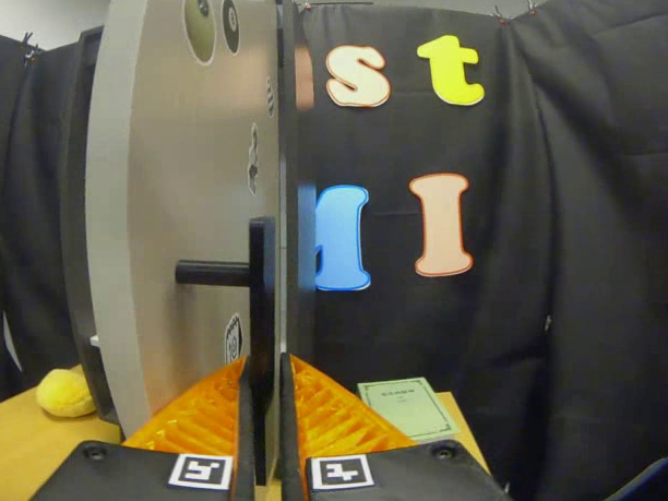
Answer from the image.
Tell me the distance from the viewpoint to the point at (42, 202). In centimeters, please. Answer in JSON.
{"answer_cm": 74.5}
Please tell me the depth of the point at (464, 46) as seen from the camera. In centimeters, please. Answer in JSON.
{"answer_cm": 85.4}
How far back from the lens is the point at (509, 55), in centimeters? Answer in JSON.
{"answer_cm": 82.0}
how far away is the point at (514, 327) from the point at (527, 78)
In centimeters, please. Answer in JSON.
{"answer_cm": 78.0}
What is the distance between the camera and the point at (514, 327), in centimeters? Answer in JSON.
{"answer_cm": 83.9}
Could you estimate how far the point at (37, 150) is from the camera, in centimeters? Answer in JSON.
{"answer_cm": 72.2}
Please tell me the depth of the point at (412, 114) as seen from the camera. In centimeters, please. Answer in JSON.
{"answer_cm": 86.5}
